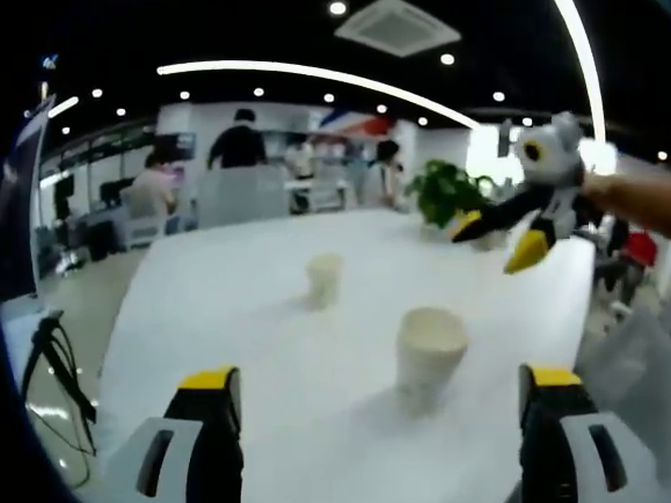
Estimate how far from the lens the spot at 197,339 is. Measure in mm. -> About 344 millimeters.
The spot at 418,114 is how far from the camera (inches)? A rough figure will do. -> Close to 236 inches.
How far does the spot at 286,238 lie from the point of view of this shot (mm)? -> Around 866 millimeters.
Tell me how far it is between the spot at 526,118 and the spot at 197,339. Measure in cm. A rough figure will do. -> Around 617 centimeters.
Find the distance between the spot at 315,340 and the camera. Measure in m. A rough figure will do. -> It's about 0.36 meters away.
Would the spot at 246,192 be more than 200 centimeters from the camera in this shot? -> No.
